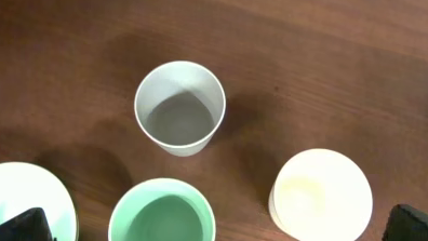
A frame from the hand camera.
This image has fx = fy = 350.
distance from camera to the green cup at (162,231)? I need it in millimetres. The depth is 339 mm.
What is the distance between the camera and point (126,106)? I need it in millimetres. Around 383 mm.
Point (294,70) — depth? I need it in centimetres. 40.5 cm.
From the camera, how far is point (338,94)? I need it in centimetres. I'd estimate 39.7 cm.
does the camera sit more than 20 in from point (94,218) no
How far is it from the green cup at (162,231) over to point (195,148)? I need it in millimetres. Around 90 mm.
